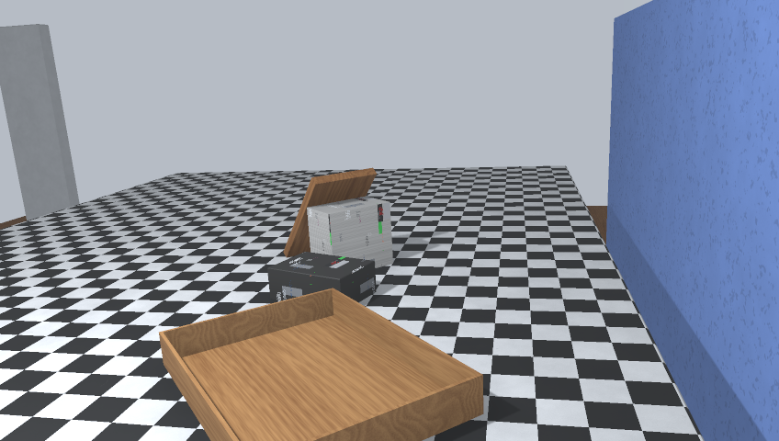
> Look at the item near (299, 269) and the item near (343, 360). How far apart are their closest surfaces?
1.1 cm
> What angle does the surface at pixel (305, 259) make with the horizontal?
0 degrees
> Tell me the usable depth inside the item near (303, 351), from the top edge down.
3.1 cm
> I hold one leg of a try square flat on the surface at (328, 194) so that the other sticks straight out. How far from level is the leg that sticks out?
41 degrees
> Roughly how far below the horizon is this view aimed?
14 degrees
